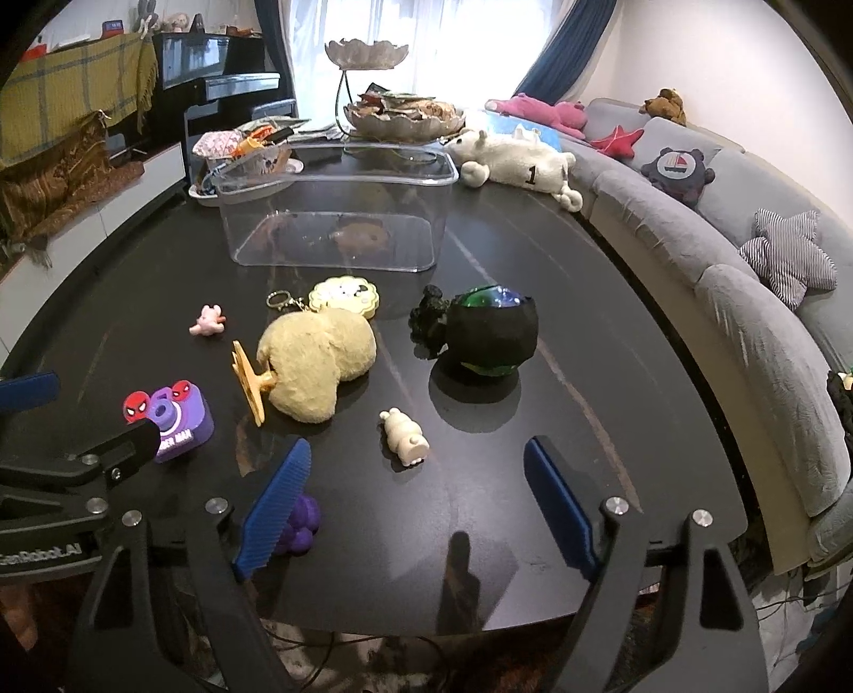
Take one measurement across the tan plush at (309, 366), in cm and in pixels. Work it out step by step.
Actual span ≈ 6.4 cm
Edge pixels: (288, 313), (330, 417)
Apparent span = √((330 - 288)² + (417 - 313)²) = 112 px
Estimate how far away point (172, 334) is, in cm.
22.4
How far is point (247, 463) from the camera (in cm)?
16.3
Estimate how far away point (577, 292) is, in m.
0.33
